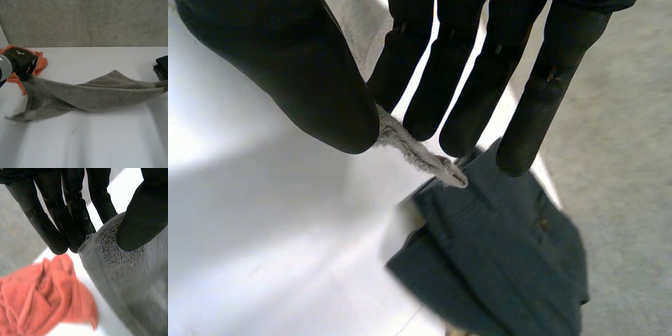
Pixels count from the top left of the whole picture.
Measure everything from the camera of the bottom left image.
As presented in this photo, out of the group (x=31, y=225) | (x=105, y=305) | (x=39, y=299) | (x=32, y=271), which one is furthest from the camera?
(x=31, y=225)

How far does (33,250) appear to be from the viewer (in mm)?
684

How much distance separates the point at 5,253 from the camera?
63.4cm

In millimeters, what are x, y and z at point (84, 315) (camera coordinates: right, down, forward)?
(0, 141, 313)

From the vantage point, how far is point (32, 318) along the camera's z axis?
353 millimetres

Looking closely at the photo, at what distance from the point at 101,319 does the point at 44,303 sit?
156 mm

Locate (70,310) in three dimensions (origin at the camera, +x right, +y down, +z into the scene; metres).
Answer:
(-0.034, 0.145, 0.351)

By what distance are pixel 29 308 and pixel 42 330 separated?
63 mm

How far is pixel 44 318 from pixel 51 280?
0.097m

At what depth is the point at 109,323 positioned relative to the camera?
279 millimetres

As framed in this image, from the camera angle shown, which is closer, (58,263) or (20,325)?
(20,325)

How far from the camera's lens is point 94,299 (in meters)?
0.330

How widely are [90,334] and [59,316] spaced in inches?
3.96

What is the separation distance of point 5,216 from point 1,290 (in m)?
0.327

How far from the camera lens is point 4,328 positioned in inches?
14.27

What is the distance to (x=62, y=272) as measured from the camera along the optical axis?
374 millimetres

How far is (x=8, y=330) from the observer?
1.179ft

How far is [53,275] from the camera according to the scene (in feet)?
1.265

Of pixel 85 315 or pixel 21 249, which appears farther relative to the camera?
pixel 21 249

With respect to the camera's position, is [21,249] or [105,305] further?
[21,249]

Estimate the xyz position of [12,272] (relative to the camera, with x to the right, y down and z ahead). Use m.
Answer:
(-0.330, 0.095, 0.680)

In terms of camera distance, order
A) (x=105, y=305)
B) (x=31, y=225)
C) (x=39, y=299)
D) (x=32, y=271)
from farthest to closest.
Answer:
(x=31, y=225)
(x=32, y=271)
(x=39, y=299)
(x=105, y=305)

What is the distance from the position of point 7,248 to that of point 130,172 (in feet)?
2.155
